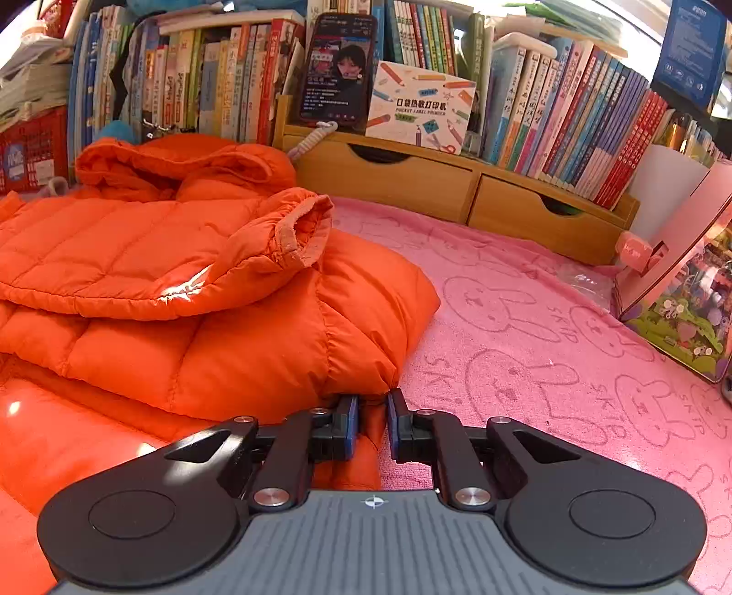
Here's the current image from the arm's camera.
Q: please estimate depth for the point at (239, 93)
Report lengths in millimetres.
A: 353 millimetres.
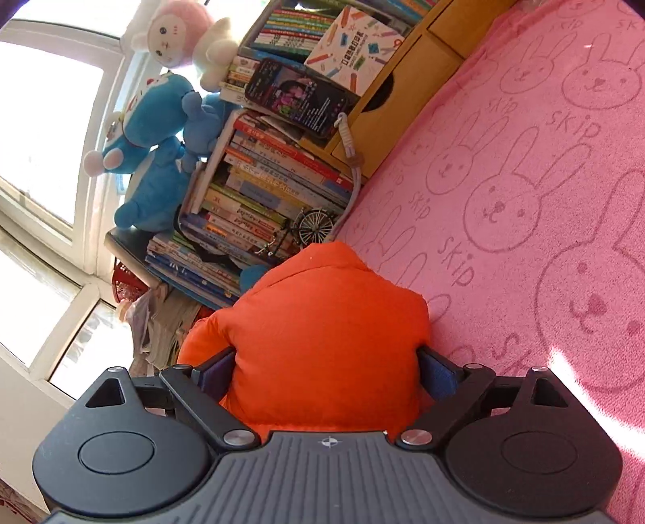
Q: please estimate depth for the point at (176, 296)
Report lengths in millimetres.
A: 580 millimetres.
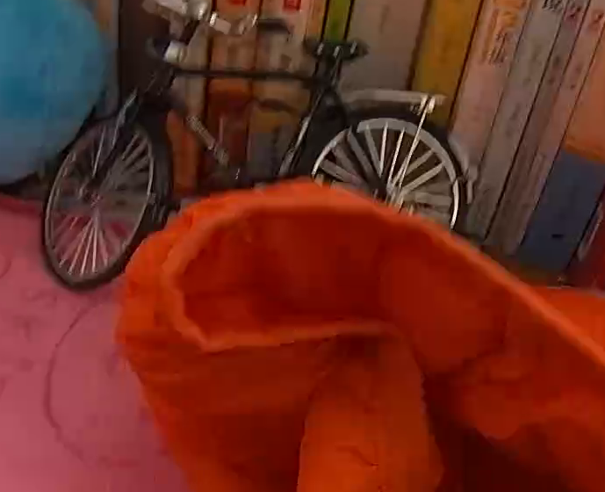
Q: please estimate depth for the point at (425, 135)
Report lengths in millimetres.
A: 225 millimetres.
